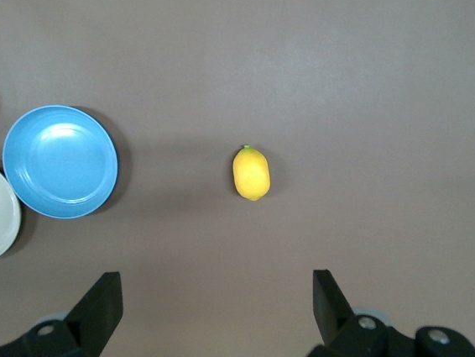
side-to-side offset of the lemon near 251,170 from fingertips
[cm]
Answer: Right: 3.3 cm
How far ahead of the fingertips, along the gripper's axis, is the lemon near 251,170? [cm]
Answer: About 35.5 cm
